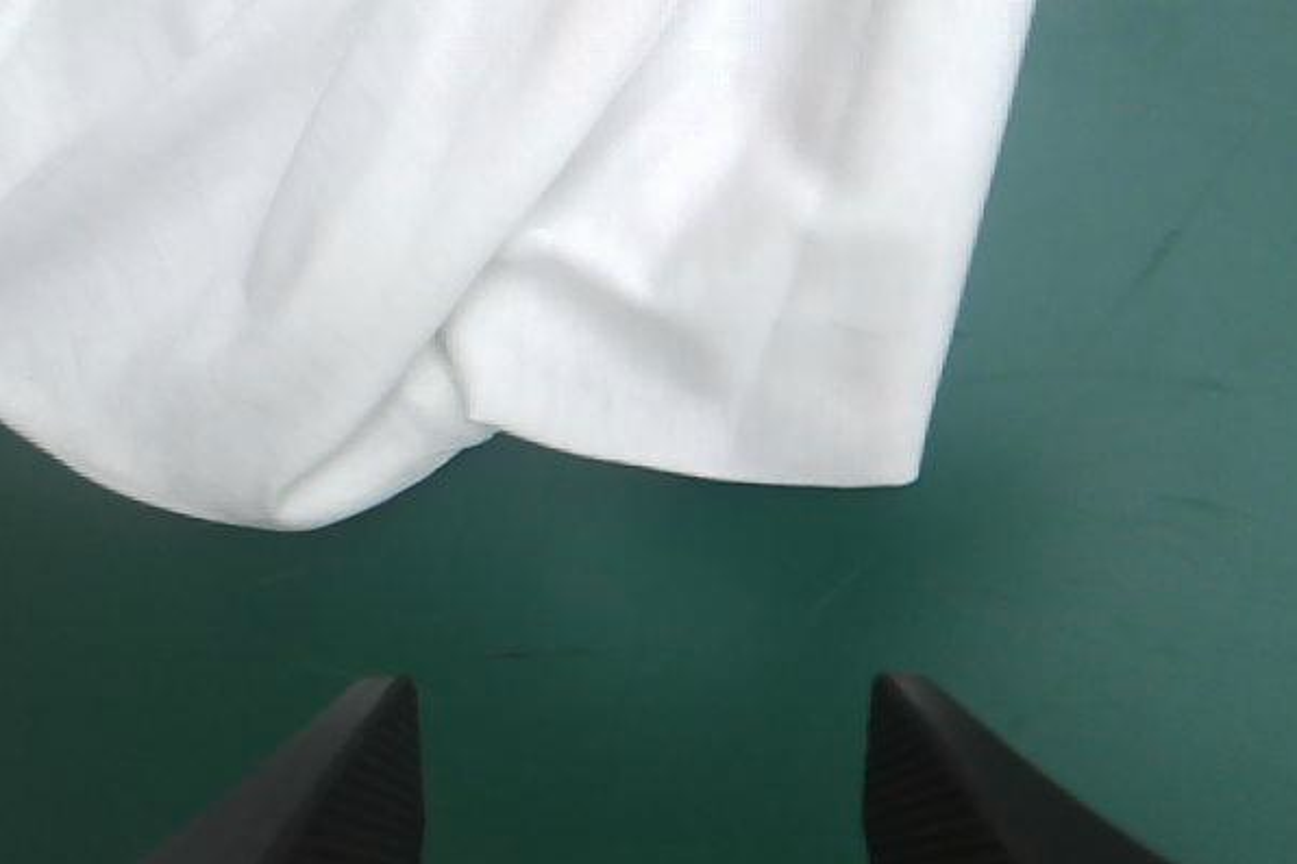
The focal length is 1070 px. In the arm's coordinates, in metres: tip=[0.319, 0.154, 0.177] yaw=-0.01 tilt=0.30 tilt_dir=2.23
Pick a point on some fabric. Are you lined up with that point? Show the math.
Fabric: at (264, 251)
Going straight down, the gripper lands at: (716, 580)
Error right in the image ~ -0.091 m
Error up in the image ~ 0.062 m
Image right, in the arm's axes = (cos(yaw), sin(yaw)) = (cos(-0.01), sin(-0.01)) = (1.000, -0.010)
Image up, in the arm's axes = (-sin(yaw), cos(yaw)) = (0.010, 1.000)
Move = error right * image right + error up * image up = -0.091 * (1.000, -0.010) + 0.062 * (0.010, 1.000) = (-0.090, 0.063) m
Goal = tip + move = (0.319, 0.154) + (-0.090, 0.063) = (0.229, 0.217) m
Distance to move = sqrt((-0.090)**2 + 0.063**2) = 0.110 m
Lined up (within 0.02 m)? 0.110 >= 0.02, so no
